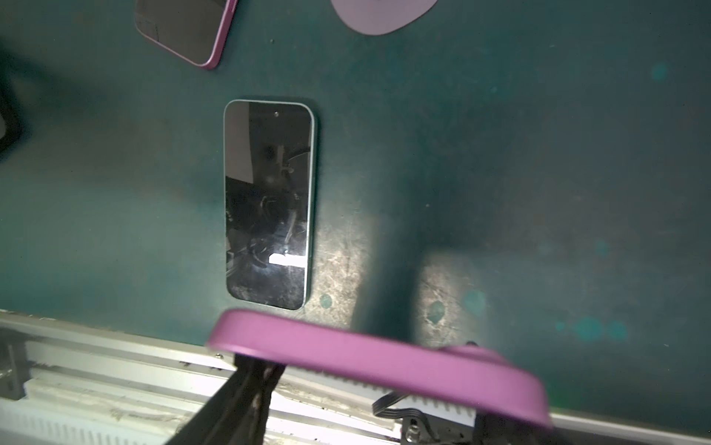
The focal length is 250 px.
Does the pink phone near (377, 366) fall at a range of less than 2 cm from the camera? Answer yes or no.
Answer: No.
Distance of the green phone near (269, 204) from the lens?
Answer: 19.1 cm, roughly.
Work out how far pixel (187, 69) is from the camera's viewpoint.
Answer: 19.5 cm or so.
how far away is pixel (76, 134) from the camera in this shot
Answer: Estimated at 21.9 cm.
